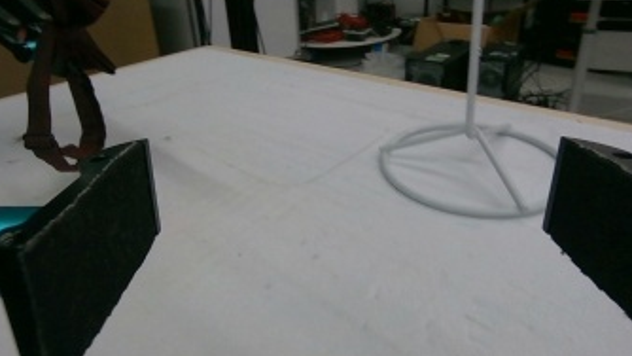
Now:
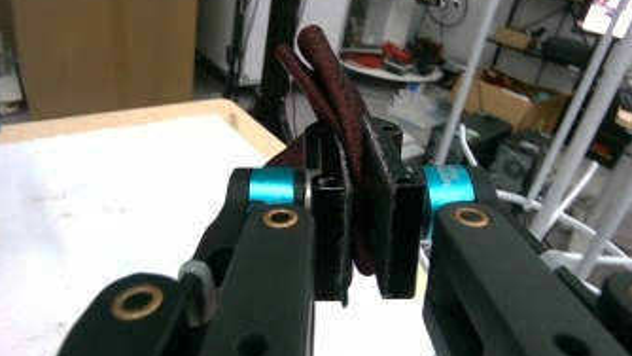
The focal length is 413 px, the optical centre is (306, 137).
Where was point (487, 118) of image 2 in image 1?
[452, 42]
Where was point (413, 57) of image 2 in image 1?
[370, 22]
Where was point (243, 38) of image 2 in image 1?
[206, 19]
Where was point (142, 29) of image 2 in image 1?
[105, 50]
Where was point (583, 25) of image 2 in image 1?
out of view
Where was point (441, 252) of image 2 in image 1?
on the gripper
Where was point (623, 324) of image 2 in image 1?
on the gripper
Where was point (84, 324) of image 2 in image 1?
on the gripper
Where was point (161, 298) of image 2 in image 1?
on the gripper
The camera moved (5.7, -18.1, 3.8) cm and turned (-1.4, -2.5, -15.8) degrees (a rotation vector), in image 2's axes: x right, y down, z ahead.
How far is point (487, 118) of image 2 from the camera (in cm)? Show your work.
Match in image 1: (452, 42)
Lens distortion: small
Without the rotation = (452, 42) rotated by (1.4, 2.5, 15.8) degrees = (496, 77)
Parallax in y = 77 − 118 = -41 px
Pixels from centre = 77 − 137 = -60 px
Depth = (focal length × move down − pixels from centre × move ahead) / parallax = (413 × (-18.1) − (-60) × 3.8) / (-41) = (-7475.3 − (-228)) / (-41) = -7247.3 / (-41) = 176.8 cm
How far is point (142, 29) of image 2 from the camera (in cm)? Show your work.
Match in image 1: (105, 50)
Lens distortion: small
Without the rotation = (105, 50) rotated by (1.4, 2.5, 15.8) degrees = (157, -7)
Parallax in y = -7 − 29 = -36 px
Pixels from centre = -7 − 137 = -144 px
Depth = (focal length × move down − pixels from centre × move ahead) / parallax = (413 × (-18.1) − (-144) × 3.8) / (-36) = (-7475.3 − (-547.2)) / (-36) = -6928.1 / (-36) = 192.4 cm
